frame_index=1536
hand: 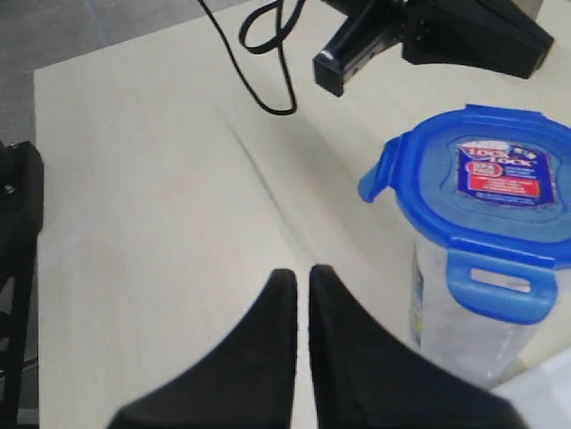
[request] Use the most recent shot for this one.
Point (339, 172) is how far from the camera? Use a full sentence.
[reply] The depth of point (339, 172) is 0.452 m.
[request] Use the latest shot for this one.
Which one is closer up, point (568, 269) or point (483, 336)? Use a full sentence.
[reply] Of point (568, 269) and point (483, 336), the one in front from the camera's view is point (568, 269).
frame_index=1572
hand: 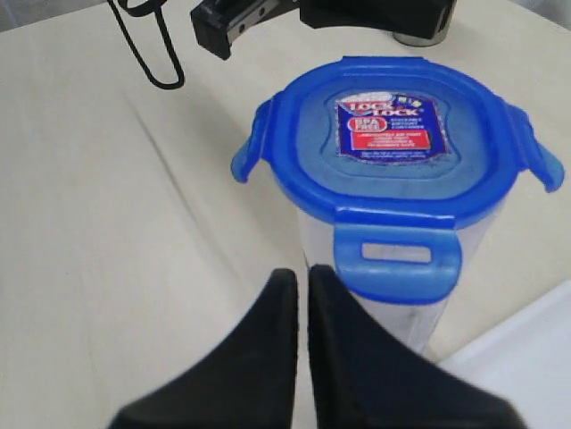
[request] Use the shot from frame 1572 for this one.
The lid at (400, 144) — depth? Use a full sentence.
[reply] Along the camera's viewing axis, the lid at (400, 144) is 0.157 m out.
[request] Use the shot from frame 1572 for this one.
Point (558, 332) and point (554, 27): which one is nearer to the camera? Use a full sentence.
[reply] Checking point (558, 332) against point (554, 27), the one with less depth is point (558, 332).
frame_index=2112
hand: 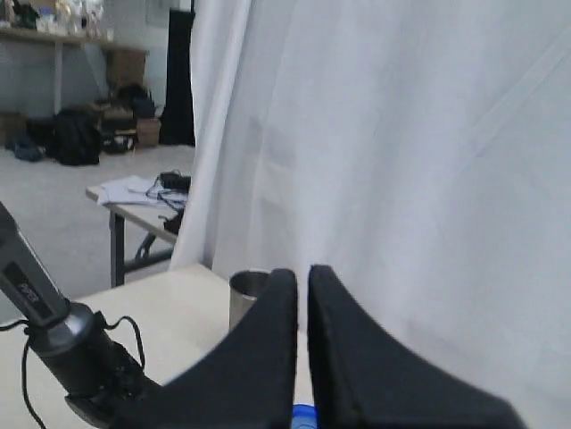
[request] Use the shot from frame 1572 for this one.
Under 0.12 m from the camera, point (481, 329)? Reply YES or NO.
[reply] NO
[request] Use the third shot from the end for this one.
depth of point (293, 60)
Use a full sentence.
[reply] Along the camera's viewing axis, point (293, 60) is 0.601 m out.
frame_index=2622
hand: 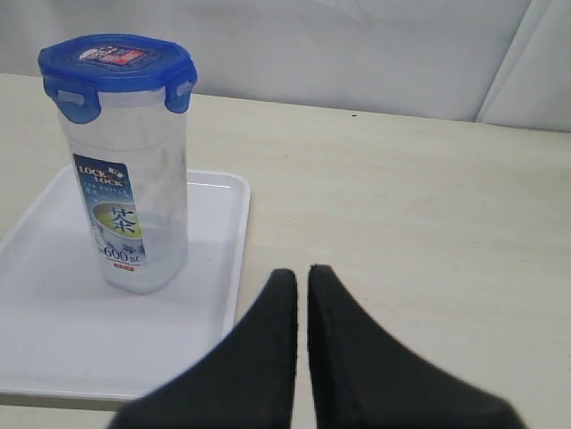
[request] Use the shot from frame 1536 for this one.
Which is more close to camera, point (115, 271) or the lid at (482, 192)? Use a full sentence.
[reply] In the comparison between point (115, 271) and the lid at (482, 192), the closer to the camera is the lid at (482, 192).
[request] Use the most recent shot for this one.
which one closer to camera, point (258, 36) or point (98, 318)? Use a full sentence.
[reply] Of point (258, 36) and point (98, 318), the shallower in depth is point (98, 318).
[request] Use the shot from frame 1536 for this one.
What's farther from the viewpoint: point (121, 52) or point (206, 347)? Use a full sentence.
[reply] Of point (121, 52) and point (206, 347), the more distant from the viewpoint is point (121, 52).
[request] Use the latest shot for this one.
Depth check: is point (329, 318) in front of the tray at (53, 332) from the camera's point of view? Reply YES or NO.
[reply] YES
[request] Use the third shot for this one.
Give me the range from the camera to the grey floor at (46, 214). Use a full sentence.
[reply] The depth of the grey floor at (46, 214) is 2.832 m.
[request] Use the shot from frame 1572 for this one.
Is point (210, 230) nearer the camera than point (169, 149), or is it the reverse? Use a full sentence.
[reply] The nearer to the camera, of point (210, 230) and point (169, 149), is point (210, 230).
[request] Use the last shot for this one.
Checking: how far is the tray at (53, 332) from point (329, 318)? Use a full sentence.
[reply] In the real scene, the tray at (53, 332) and point (329, 318) are separated by 0.290 m, point to point.
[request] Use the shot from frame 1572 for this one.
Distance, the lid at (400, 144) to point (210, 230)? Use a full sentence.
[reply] Measured point to point, the lid at (400, 144) and point (210, 230) are 0.231 m apart.
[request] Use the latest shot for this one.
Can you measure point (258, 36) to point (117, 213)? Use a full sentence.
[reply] The Euclidean distance from point (258, 36) to point (117, 213) measures 0.419 m.
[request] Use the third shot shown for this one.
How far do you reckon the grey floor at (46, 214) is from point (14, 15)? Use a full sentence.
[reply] In the real scene, the grey floor at (46, 214) and point (14, 15) are separated by 2.075 m, point to point.
